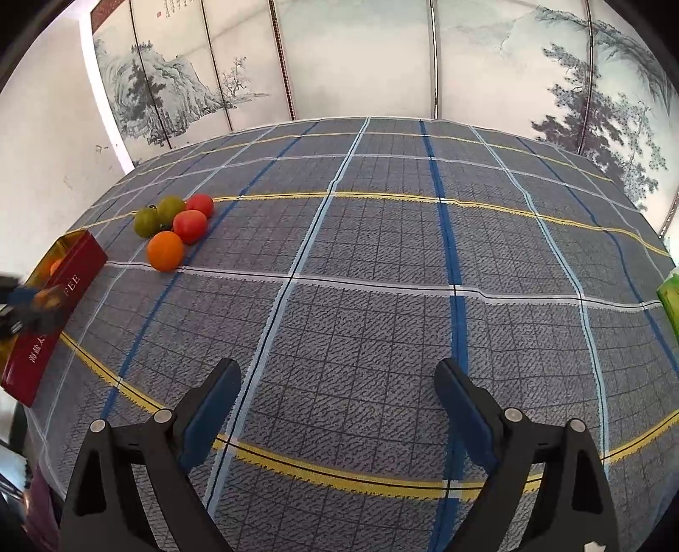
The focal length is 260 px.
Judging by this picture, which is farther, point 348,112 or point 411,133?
point 348,112

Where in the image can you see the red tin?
(79, 270)

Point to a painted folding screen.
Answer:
[340, 60]

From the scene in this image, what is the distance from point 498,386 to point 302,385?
0.098m

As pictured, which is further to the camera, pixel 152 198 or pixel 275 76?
pixel 275 76

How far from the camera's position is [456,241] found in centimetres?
17.7

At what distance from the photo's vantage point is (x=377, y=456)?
0.313ft

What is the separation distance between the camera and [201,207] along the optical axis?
22.7 centimetres

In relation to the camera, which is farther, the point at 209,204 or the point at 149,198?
the point at 149,198

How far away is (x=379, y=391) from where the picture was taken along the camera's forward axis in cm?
11.6

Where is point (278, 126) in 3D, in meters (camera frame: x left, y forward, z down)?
(0.131, 0.486, -0.357)

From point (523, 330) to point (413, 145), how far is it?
0.977 feet

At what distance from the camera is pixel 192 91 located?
2.891ft

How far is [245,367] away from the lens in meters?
0.131

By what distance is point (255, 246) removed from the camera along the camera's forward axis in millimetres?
200

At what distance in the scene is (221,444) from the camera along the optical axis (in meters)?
0.103

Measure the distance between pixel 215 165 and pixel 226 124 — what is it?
0.962 metres

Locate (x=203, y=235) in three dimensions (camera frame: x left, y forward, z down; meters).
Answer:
(0.126, 0.217, -0.049)

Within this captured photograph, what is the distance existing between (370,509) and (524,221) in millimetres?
244
